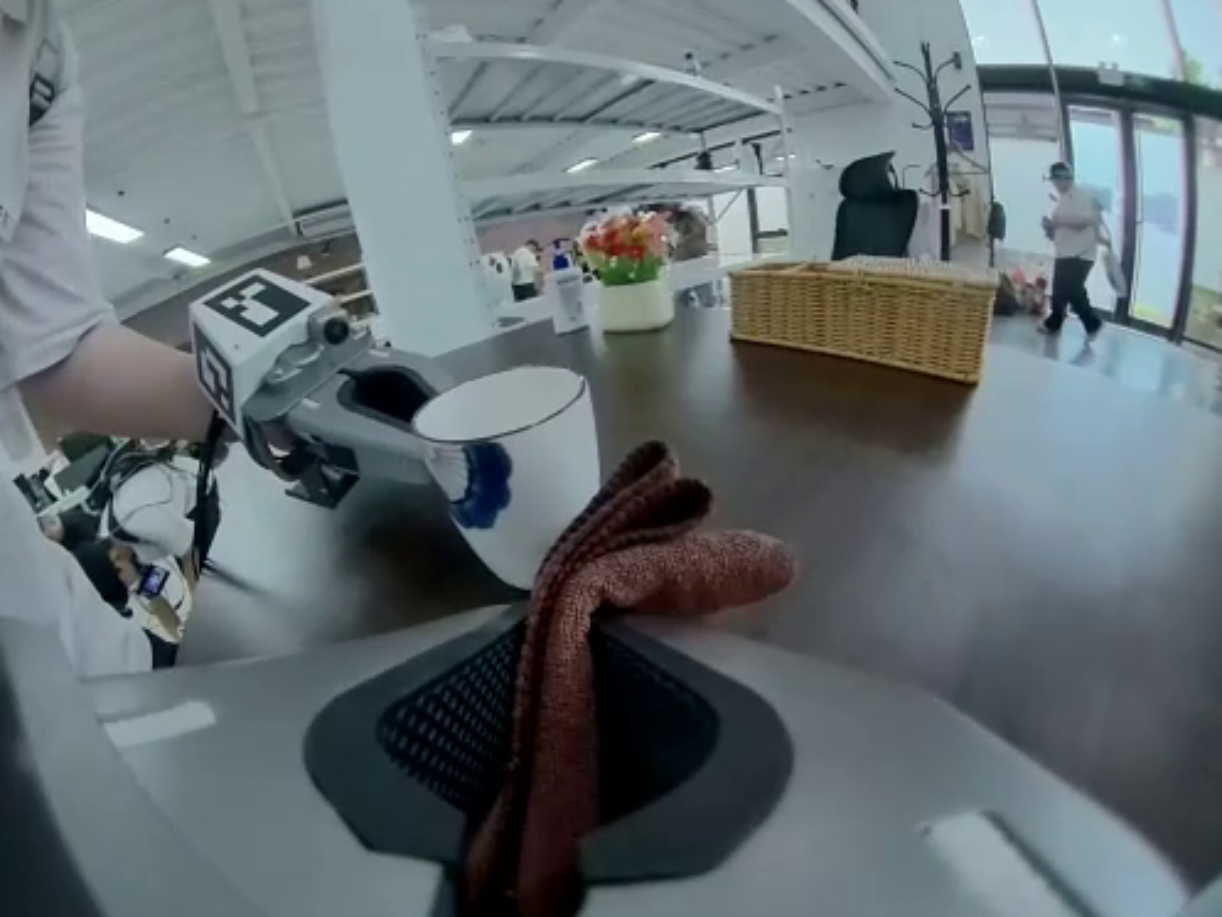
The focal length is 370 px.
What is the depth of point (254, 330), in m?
0.168
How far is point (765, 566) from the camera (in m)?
0.099
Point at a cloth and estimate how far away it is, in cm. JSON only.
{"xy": [561, 669], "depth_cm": 8.8}
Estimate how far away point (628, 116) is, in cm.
154.6
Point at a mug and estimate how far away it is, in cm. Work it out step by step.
Position in the image: (515, 463)
Opposite edges: (451, 506), (596, 440)
Size in the image = sqrt((596 - 451)^2 + (506 - 440)^2) = 159 px
Actual size ≈ 6.4 cm
Distance from the camera = focal length * actual size / size in the image = 370 * 6.4 / 159 = 14.9 cm
